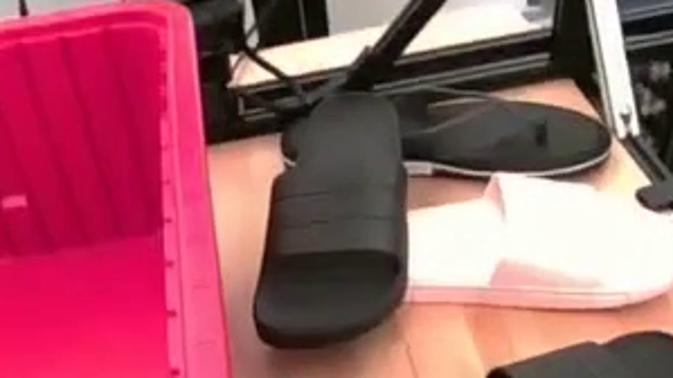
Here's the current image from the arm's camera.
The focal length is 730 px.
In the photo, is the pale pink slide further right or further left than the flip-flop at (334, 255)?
right

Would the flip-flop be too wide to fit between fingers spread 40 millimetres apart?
yes

